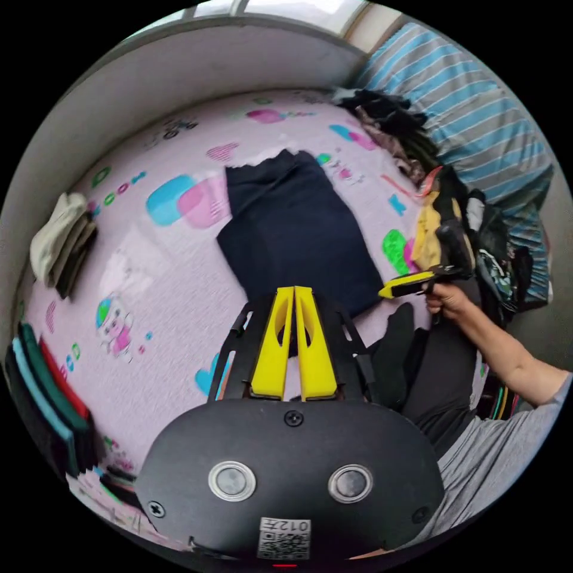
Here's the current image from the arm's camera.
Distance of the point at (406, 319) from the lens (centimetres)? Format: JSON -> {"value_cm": 33.0}
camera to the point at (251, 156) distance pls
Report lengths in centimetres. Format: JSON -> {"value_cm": 40.2}
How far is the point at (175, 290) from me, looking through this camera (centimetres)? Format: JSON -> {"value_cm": 30.6}
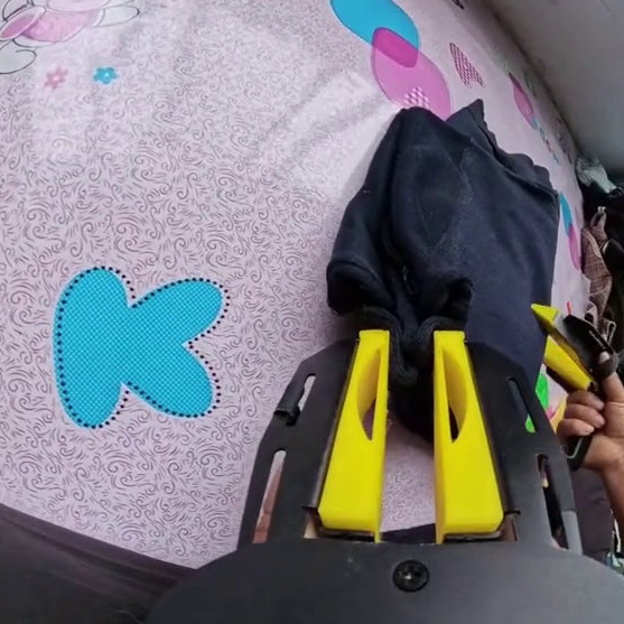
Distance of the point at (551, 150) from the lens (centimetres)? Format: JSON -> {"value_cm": 67.6}
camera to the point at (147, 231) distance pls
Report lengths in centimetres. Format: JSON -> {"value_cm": 17.6}
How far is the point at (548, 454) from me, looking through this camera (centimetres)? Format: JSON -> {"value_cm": 5.9}
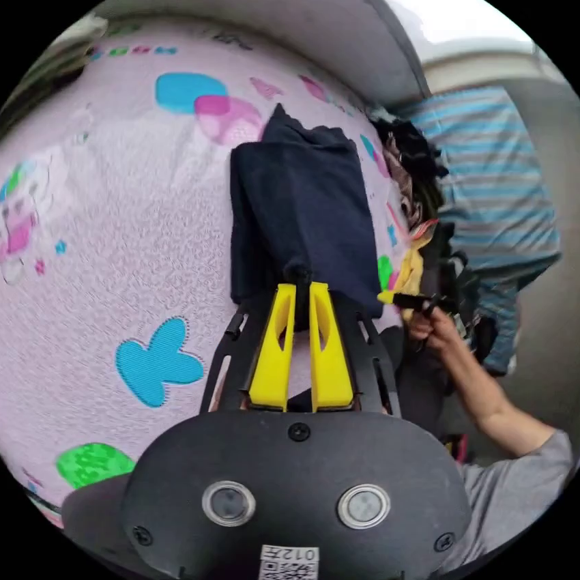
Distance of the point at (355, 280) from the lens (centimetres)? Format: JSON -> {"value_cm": 34.6}
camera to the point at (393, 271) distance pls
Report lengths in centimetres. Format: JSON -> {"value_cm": 60.9}
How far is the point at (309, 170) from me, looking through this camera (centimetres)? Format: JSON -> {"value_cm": 30.5}
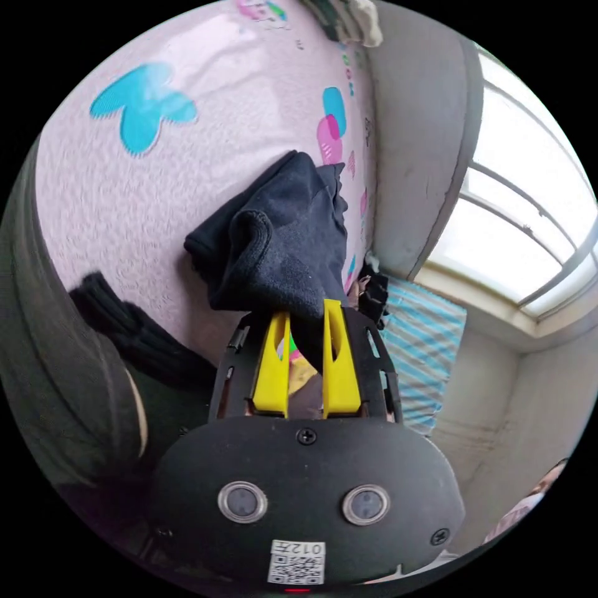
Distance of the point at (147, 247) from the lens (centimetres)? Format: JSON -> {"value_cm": 11.2}
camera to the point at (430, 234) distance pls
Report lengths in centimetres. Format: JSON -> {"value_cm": 101.4}
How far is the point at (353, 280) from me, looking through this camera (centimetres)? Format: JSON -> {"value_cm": 115.8}
